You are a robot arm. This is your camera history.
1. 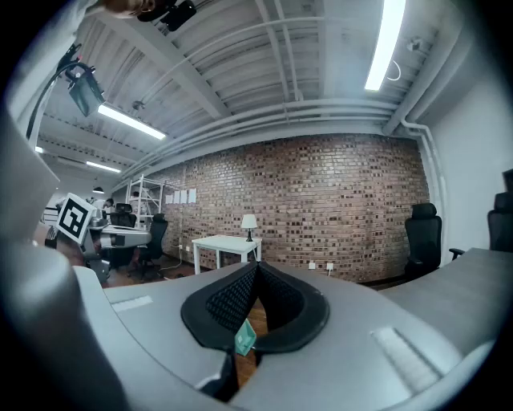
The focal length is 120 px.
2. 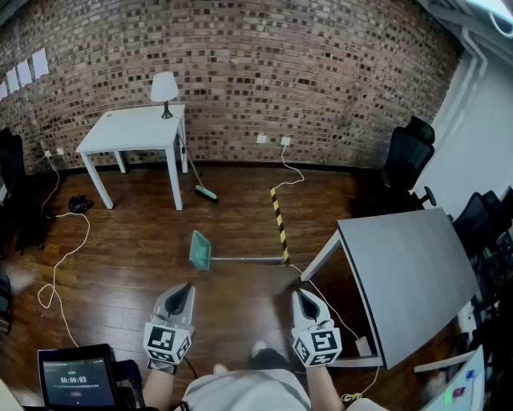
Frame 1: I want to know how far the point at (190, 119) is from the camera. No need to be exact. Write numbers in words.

One hundred ninety-eight centimetres.

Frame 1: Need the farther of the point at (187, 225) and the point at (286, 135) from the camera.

The point at (187, 225).

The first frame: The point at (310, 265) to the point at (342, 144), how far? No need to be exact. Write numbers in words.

One hundred eighty-eight centimetres.

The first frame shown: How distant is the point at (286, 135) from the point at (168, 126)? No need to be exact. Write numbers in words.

Two hundred fifty-five centimetres.

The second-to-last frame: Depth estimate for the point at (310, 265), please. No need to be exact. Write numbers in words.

One hundred fifty-four centimetres.

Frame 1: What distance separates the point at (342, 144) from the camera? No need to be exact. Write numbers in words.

One hundred fifty-three centimetres.

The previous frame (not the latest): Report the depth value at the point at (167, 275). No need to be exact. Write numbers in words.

One hundred sixty-six centimetres.

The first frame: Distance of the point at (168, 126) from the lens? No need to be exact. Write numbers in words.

Two hundred six centimetres.

